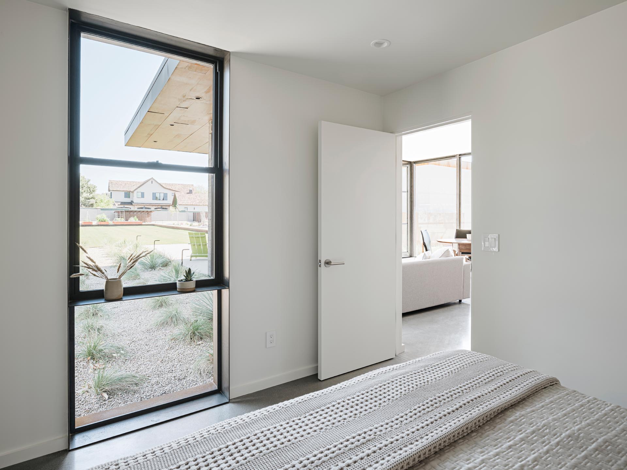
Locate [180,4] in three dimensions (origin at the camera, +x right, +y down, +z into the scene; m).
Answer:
(-0.70, -1.22, 1.89)

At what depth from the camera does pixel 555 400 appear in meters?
1.27

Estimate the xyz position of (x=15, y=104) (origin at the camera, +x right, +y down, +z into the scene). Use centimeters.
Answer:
(-154, -67, 185)

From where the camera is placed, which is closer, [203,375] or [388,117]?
[203,375]

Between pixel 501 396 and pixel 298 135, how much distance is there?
87.7 inches

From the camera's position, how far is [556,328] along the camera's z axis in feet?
7.08

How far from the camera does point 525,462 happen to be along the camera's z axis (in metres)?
0.93

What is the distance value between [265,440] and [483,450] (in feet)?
2.00

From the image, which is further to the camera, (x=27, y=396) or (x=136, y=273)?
(x=136, y=273)

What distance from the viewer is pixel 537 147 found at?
223 centimetres

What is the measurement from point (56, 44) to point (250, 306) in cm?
194

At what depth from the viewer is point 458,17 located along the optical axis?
200cm

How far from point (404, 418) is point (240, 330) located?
65.9 inches

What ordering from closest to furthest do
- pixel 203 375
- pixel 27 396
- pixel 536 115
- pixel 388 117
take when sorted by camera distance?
pixel 27 396 → pixel 536 115 → pixel 203 375 → pixel 388 117

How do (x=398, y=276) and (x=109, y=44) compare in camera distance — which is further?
(x=398, y=276)

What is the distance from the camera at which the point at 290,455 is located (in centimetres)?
94

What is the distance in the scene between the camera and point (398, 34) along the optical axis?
2182 millimetres

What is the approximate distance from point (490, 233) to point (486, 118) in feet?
2.64

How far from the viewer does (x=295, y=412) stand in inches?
45.4

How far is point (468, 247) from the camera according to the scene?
7.02 metres

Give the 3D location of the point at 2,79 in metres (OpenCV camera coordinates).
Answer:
(-1.58, -0.79, 1.82)

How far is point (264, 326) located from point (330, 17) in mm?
2077

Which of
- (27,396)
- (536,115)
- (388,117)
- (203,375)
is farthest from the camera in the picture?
(388,117)
